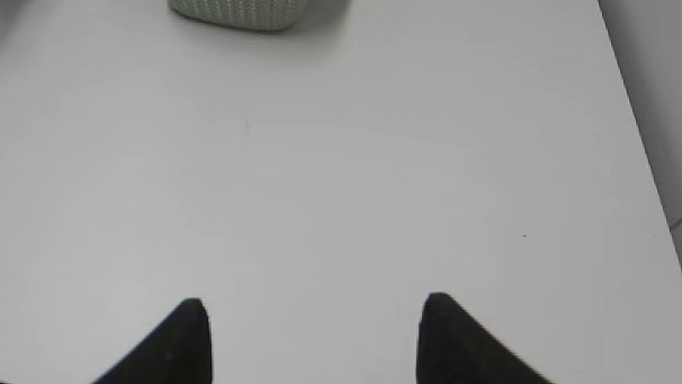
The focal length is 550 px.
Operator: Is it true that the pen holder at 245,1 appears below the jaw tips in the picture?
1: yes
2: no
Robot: 2
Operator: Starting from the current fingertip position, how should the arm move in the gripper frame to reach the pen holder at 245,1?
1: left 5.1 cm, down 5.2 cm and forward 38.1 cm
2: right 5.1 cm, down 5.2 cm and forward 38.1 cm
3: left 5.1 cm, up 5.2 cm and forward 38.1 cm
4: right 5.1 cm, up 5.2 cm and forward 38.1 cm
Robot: 3
